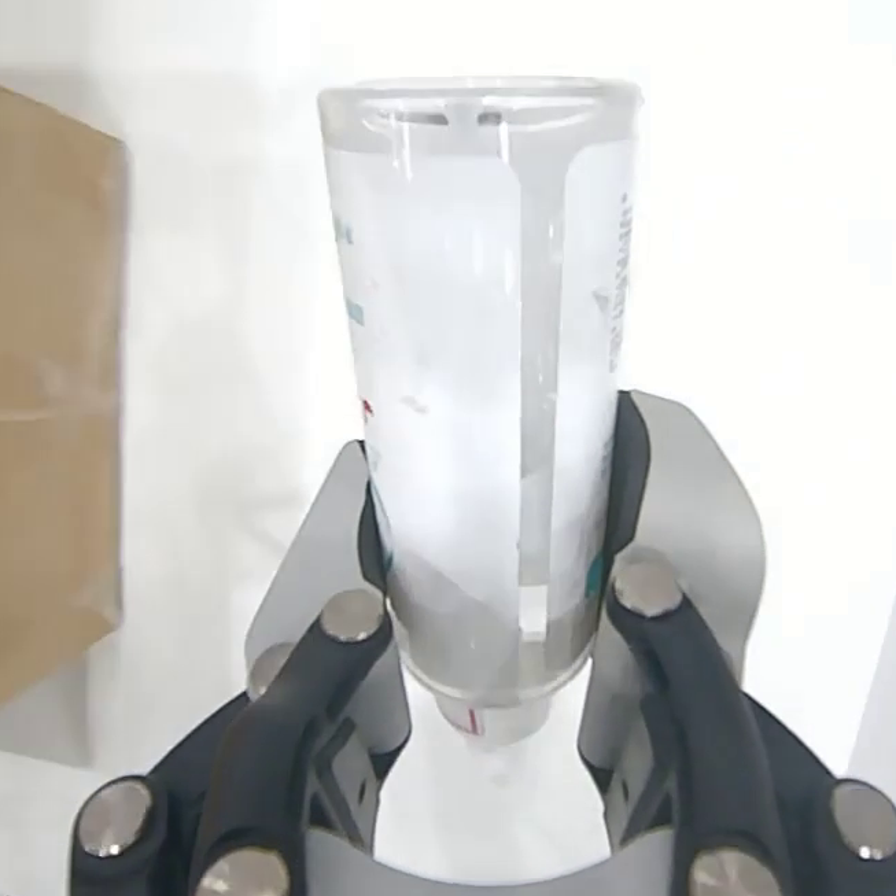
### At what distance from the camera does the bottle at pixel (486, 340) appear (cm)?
Looking through the camera, the bottle at pixel (486, 340) is about 7.9 cm away.

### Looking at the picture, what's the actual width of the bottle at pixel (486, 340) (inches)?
The physical width of the bottle at pixel (486, 340) comes out to 1.4 in.

